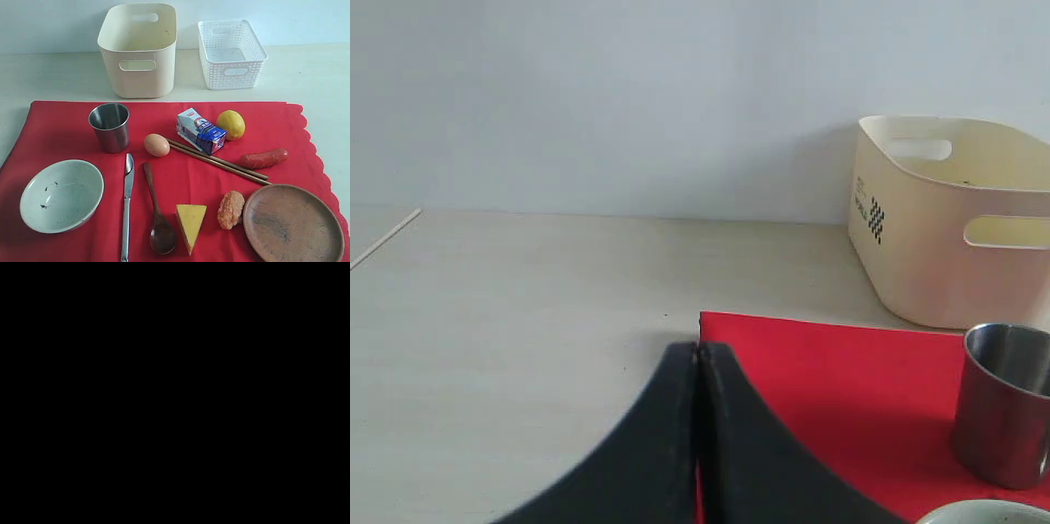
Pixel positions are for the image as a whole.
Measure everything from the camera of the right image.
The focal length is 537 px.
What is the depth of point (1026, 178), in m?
0.57
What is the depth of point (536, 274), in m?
0.56
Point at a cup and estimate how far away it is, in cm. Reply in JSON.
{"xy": [1005, 403], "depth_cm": 31.0}
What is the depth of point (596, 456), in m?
0.07
